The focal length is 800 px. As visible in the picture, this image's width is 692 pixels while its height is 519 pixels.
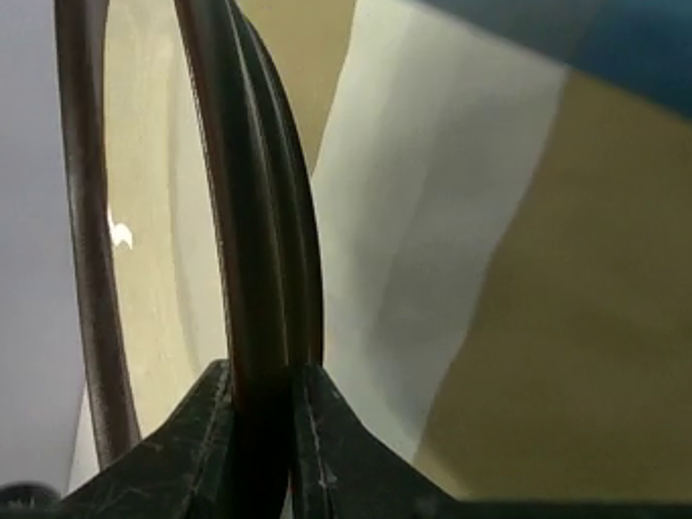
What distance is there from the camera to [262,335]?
0.124 metres

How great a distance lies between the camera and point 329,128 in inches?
14.94

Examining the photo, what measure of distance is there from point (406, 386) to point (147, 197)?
0.126 meters

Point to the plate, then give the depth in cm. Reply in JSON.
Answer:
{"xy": [214, 144], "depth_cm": 12.3}

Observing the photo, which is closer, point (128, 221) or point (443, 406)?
point (128, 221)

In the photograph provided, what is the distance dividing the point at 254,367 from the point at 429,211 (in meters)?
0.196

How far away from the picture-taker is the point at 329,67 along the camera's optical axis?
15.07 inches

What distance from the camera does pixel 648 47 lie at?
23.5cm

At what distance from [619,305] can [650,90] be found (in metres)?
0.061

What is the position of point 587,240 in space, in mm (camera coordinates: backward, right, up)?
(-250, 72, 6)

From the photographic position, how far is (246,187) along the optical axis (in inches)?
4.84

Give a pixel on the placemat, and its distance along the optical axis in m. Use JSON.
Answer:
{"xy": [678, 246], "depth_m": 0.224}

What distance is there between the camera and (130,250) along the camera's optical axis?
0.268 m

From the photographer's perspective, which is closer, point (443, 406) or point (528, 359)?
point (528, 359)

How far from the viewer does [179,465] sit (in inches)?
3.55

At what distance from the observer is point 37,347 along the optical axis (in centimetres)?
72.8

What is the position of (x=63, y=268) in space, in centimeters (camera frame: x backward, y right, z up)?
(-70.3, -25.6, -0.8)

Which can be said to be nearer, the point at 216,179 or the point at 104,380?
the point at 216,179

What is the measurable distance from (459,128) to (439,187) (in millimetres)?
23
